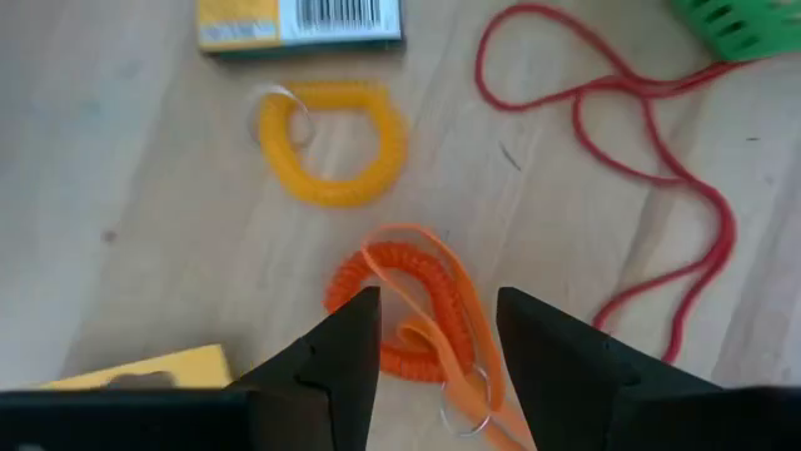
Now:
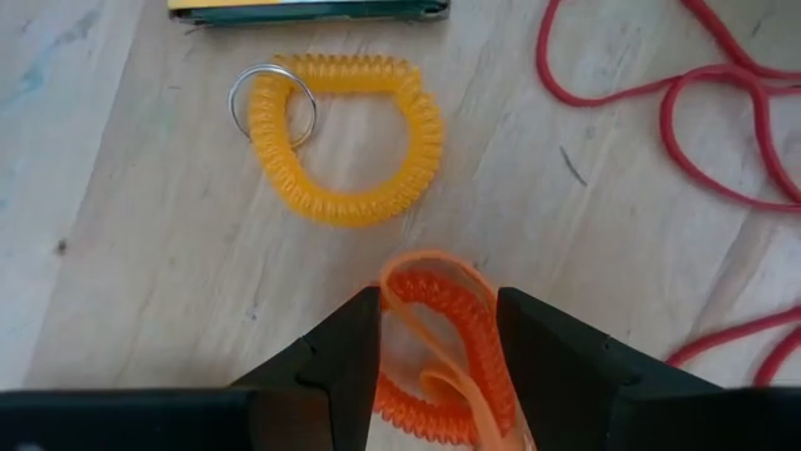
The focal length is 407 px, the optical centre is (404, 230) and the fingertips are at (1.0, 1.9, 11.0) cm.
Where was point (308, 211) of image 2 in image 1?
[304, 197]
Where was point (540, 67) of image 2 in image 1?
[478, 83]
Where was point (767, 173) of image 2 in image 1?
[660, 156]
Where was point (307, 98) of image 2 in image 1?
[302, 113]
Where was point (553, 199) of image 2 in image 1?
[497, 182]
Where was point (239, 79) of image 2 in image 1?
[252, 100]
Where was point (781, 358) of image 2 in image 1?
[689, 306]
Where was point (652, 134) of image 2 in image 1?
[569, 129]
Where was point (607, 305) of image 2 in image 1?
[548, 265]
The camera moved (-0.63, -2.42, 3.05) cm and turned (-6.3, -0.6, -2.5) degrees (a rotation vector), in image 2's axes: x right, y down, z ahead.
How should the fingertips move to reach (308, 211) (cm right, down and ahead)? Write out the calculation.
Same point in image 1: (304, 197)
Lens distortion: small
Corrected for the turn = (304, 197) rotated by (6.3, 0.6, 2.5) degrees = (310, 147)
Parallax in y = 147 - 211 = -64 px
Pixels from centre = 147 - 230 = -83 px
Depth = (focal length · move down - pixels from centre · move ahead) / parallax = (407 · (-2.42) - (-83) · 3.05) / (-64) = (-984.94 - (-253.15)) / (-64) = -731.79 / (-64) = 11.4 cm
Right of the camera = (x - centre x) · depth / focal length = (308 - 404) · 11.4 / 407 = -2.7 cm
Down from the camera = (y - centre y) · depth / focal length = (211 - 230) · 11.4 / 407 = -0.5 cm
From the fingertips = (right, down, depth) - fingertips = (-2.7, -0.5, 11.4) - (1.0, 1.9, 11.0) = (-3.7, -2.4, 0.4) cm
Between the fingers? no
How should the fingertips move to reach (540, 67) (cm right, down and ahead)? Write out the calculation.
Same point in image 1: (478, 83)
Lens distortion: small
Corrected for the turn = (478, 83) rotated by (6.3, 0.6, 2.5) degrees = (494, 33)
Parallax in x = 494 - 540 = -46 px
Pixels from centre = 494 - 404 = 90 px
Depth = (focal length · move right - pixels from centre · move ahead) / parallax = (407 · (-0.63) - 90 · 3.05) / (-46) = (-256.41 - 274.5) / (-46) = -530.91 / (-46) = 11.5 cm
Right of the camera = (x - centre x) · depth / focal length = (540 - 404) · 11.5 / 407 = 3.8 cm
Down from the camera = (y - centre y) · depth / focal length = (67 - 230) · 11.5 / 407 = -4.6 cm
From the fingertips = (right, down, depth) - fingertips = (3.8, -4.6, 11.5) - (1.0, 1.9, 11.0) = (2.8, -6.5, 0.5) cm
Between the fingers? no
